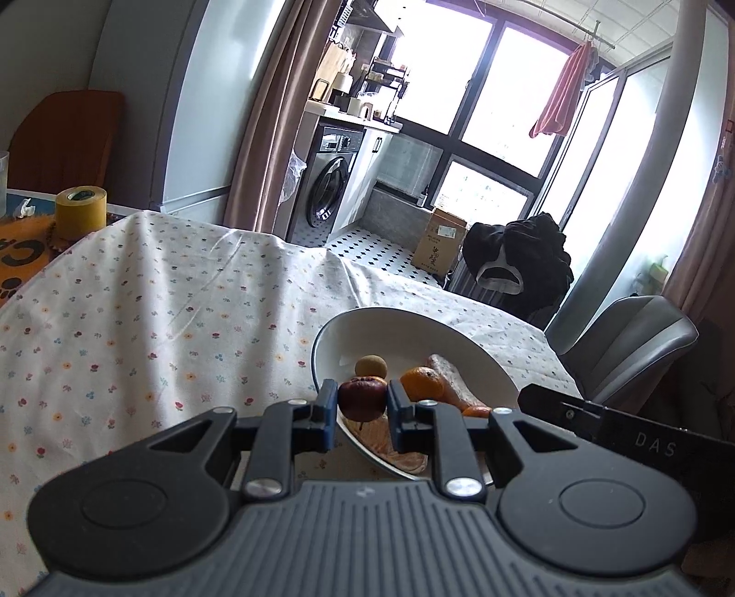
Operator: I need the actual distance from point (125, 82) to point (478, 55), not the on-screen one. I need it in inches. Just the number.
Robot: 100.8
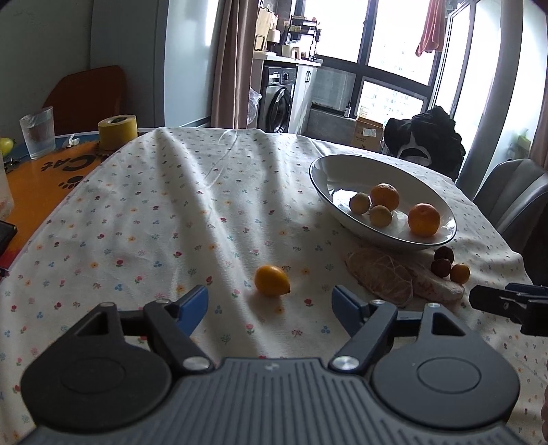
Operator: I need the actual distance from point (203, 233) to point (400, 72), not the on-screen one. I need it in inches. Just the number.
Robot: 112.5
